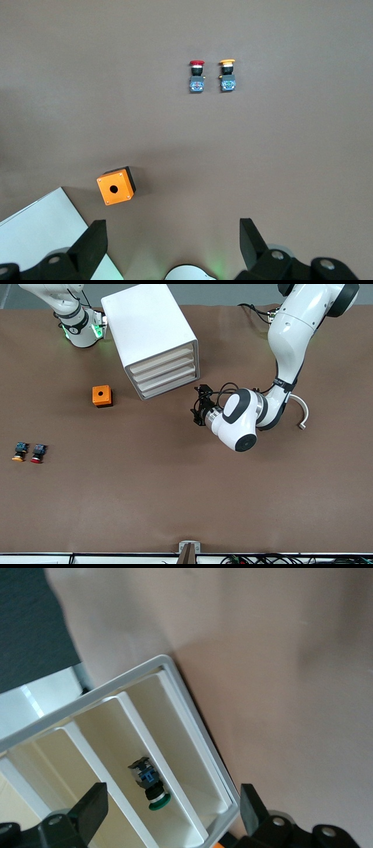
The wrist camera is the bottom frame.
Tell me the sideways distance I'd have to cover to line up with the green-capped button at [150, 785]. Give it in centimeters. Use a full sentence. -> Laterally, the green-capped button at [150, 785] lies away from the gripper tips by 4.8 cm left.
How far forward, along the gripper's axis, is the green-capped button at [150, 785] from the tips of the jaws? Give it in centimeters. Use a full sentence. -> Projected onto the approach axis, the distance from the fingertips to the green-capped button at [150, 785] comes to 17.2 cm.
